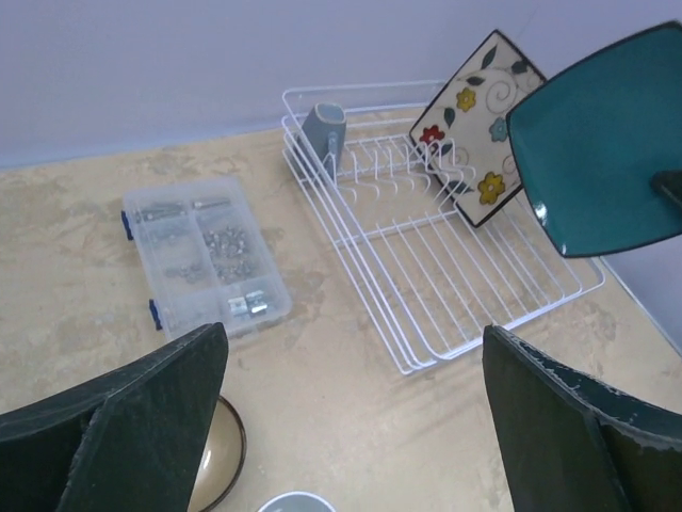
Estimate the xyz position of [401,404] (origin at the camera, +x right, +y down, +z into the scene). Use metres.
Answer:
(0.071, 0.175, 0.535)

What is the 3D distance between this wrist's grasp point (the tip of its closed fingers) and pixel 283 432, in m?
0.378

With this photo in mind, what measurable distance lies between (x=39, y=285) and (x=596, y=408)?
561mm

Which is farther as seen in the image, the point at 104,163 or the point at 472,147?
the point at 472,147

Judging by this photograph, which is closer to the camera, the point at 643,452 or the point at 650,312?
the point at 643,452

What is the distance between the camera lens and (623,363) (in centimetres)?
66.2

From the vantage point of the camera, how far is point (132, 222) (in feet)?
1.733

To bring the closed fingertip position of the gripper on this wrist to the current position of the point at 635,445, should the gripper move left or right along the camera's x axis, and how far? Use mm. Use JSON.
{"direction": "right", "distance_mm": 36}

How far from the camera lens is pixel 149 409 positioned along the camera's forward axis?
0.100 m

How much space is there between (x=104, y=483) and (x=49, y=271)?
51.1cm

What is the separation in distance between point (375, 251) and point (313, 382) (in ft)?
0.701

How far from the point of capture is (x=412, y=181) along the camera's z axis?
753mm

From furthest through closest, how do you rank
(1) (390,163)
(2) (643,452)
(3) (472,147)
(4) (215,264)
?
1. (1) (390,163)
2. (3) (472,147)
3. (4) (215,264)
4. (2) (643,452)

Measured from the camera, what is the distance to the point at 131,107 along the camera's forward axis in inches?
23.46

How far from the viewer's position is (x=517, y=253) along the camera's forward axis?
0.730 m

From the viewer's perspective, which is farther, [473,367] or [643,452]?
[473,367]

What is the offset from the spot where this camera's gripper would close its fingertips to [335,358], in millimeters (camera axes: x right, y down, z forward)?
(-10, 97, 398)

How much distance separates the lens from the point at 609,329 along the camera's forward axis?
0.693 meters

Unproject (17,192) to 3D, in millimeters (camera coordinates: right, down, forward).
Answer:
(-375, -74, 560)

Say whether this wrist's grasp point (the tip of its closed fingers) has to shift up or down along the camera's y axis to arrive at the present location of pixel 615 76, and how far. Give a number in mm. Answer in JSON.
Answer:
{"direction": "up", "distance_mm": 192}

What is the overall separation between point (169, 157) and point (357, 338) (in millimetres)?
357

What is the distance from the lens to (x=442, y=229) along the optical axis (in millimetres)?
711

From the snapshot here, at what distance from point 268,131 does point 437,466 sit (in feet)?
1.740

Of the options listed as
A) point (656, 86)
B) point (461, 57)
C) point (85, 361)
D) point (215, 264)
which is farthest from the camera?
point (461, 57)

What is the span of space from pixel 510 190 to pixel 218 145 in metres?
0.429

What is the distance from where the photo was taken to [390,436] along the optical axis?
0.512m

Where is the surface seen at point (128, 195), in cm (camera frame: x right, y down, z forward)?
(-24.4, -6.9, 54.8)
